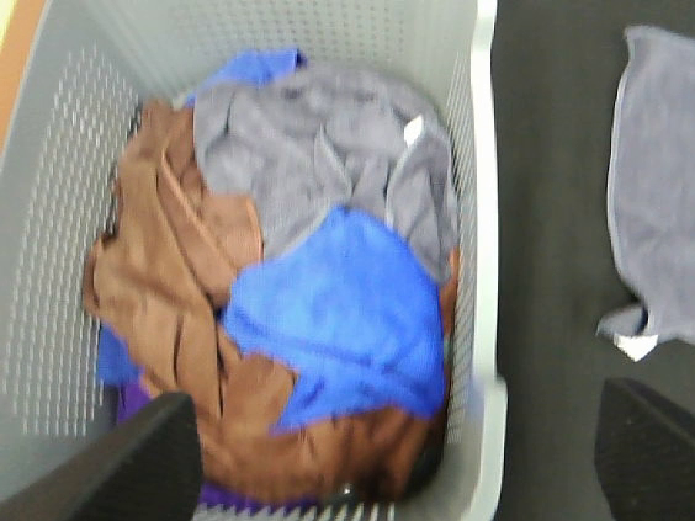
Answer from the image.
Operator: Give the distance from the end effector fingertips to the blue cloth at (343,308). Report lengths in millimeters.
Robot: 287 mm.
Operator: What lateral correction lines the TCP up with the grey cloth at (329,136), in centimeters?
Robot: 4 cm left.
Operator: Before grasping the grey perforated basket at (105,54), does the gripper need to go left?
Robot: Yes.
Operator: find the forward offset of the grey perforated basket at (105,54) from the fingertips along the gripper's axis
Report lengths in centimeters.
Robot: 34 cm.
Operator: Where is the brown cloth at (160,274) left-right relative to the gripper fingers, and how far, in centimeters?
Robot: 15 cm left.
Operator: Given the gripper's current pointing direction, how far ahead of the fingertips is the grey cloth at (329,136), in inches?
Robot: 14 in.
